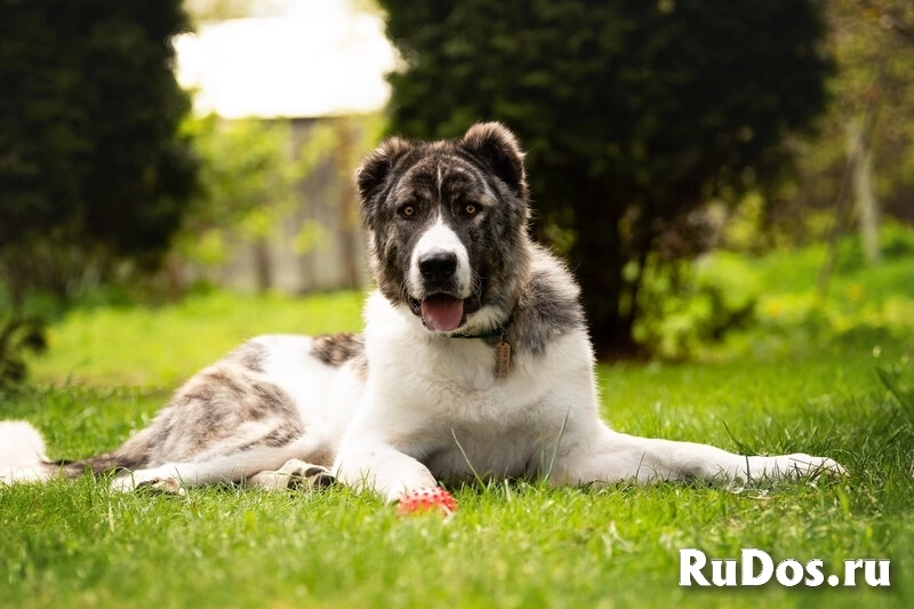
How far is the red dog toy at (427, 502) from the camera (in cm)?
342.2
